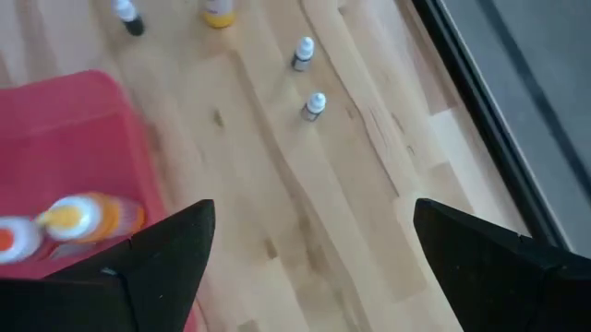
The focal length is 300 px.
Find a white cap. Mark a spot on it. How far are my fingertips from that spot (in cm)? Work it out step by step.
Where the fingertips would meet: at (323, 218), depth: about 10.9 cm
White cap: at (21, 227), depth: about 18.7 cm
Ahead = object depth - fingertip depth = 18.7 - 10.9 = 7.8 cm
Right of the fingertips: about -18.2 cm
Down from the fingertips: about 2.0 cm
Straight-line distance = sqrt(ahead^2 + right^2 + down^2) = sqrt(7.8^2 + (-18.2)^2 + 2.0^2) = 19.9 cm
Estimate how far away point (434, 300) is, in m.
0.32
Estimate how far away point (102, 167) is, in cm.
29.1
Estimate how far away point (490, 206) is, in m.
0.35
